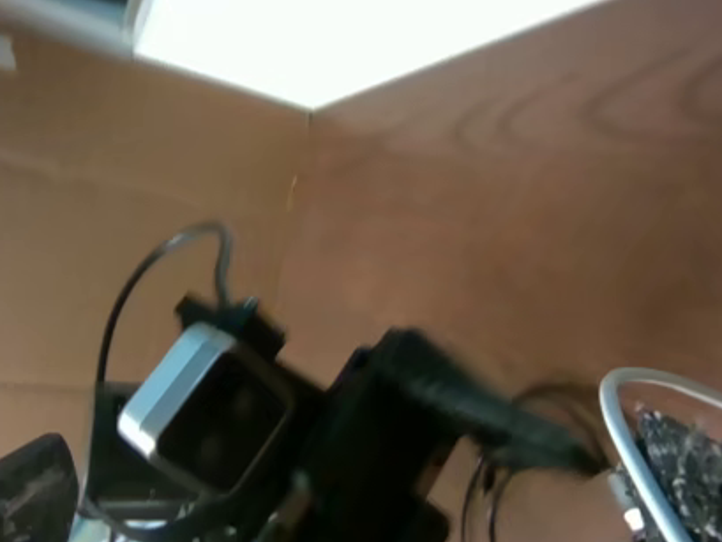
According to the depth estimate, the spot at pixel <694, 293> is 41.4 cm from the camera.
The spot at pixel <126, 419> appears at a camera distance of 18.4 cm.
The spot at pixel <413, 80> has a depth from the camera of 81.0 cm.
